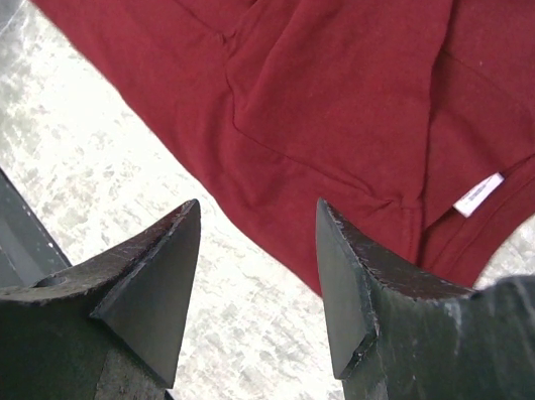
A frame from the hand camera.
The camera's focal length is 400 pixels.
If you stood where the camera is, facing the same way, which way, right or left, would you turn your head to look straight at the cloth at pixel 368,68?
right
I want a half-size crop that includes the part of the cloth at pixel 368,68. Which half do I discard, left or right?
left
